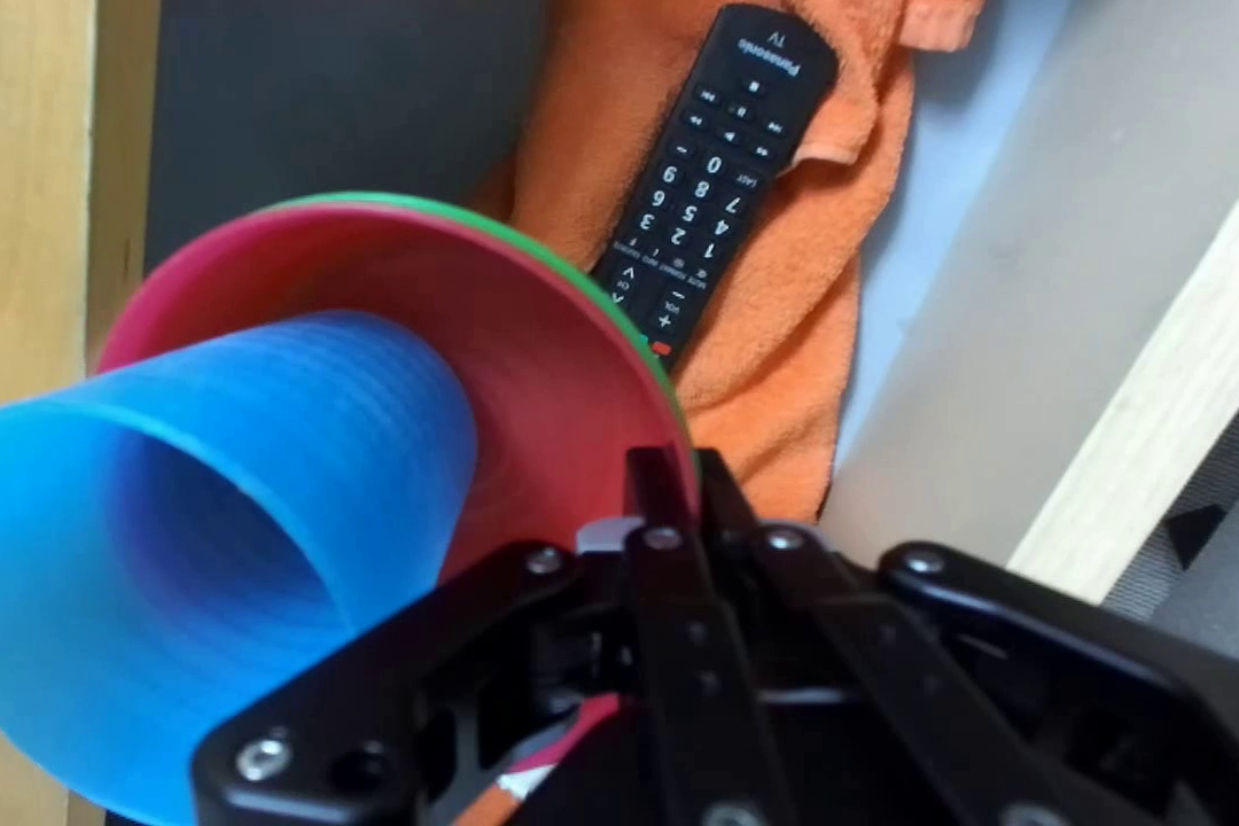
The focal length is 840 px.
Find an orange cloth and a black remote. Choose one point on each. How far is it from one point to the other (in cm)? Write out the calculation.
Orange cloth: pixel (768, 359), depth ≈ 38.5 cm
Black remote: pixel (763, 76), depth ≈ 32.3 cm
Difference across the image ≈ 10.7 cm
Depth difference = 38.5 - 32.3 = 6.2 cm
Total distance = √(difference across the image² + depth difference²) = √(10.7² + 6.2²) = 12.4 cm
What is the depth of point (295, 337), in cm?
16.7
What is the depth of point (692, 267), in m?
0.353
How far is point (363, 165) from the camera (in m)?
0.411
